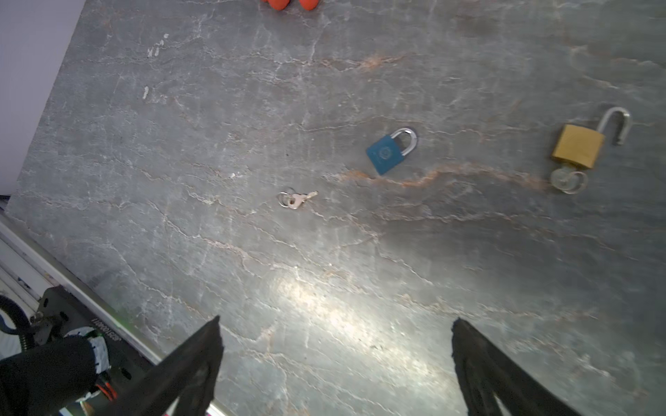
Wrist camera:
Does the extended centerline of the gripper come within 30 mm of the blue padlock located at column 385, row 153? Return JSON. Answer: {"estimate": false}
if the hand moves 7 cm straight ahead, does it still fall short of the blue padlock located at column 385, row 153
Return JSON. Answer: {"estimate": true}
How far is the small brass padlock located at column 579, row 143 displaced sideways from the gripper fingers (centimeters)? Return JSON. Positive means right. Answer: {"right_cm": 17.7}
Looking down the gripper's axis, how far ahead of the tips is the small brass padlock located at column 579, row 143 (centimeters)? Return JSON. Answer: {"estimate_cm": 10.4}
